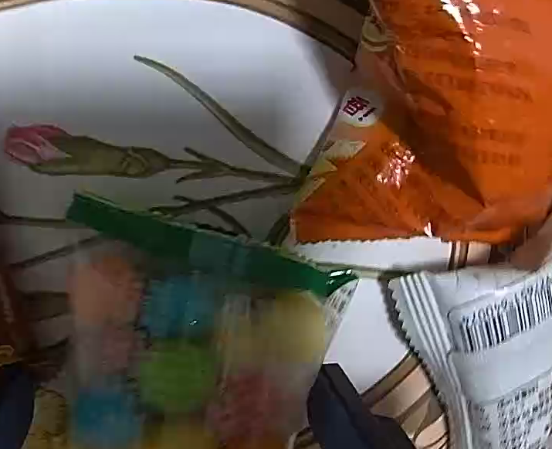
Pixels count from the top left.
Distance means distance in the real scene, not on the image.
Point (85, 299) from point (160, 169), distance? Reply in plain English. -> In the real scene, point (85, 299) and point (160, 169) are separated by 3.6 cm, point to point.
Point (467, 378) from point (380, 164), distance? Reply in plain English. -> In the real scene, point (467, 378) and point (380, 164) are separated by 6.7 cm, point to point.
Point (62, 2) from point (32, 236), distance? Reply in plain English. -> In the real scene, point (62, 2) and point (32, 236) are separated by 6.3 cm, point to point.
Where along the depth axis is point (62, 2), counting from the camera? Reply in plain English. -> Judging by eye, point (62, 2) is 10.6 cm from the camera.
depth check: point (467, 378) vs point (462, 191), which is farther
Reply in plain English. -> Out of point (467, 378) and point (462, 191), the one further from the camera is point (467, 378).
